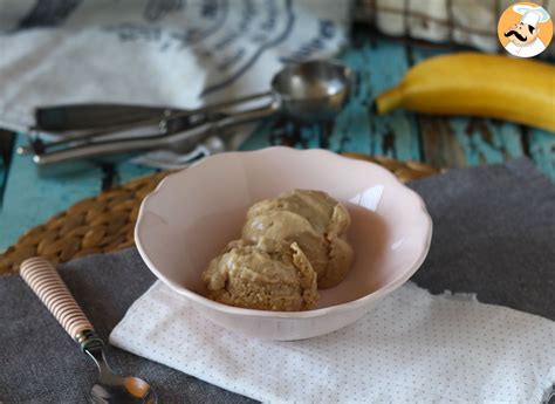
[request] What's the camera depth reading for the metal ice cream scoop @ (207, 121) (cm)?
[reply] about 83.2 centimeters
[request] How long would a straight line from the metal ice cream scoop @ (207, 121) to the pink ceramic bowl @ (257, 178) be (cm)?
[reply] about 16.1 centimeters
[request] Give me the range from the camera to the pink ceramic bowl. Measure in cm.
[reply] about 68.0 centimeters
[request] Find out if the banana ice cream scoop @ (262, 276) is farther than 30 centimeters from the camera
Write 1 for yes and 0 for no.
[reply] 1
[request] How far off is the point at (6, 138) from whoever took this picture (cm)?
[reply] about 86.5 centimeters
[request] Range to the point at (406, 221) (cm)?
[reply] about 63.6 centimeters
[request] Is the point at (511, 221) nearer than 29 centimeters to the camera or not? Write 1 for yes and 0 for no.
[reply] 0
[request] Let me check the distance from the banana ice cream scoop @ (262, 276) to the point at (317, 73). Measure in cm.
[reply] about 29.9 centimeters
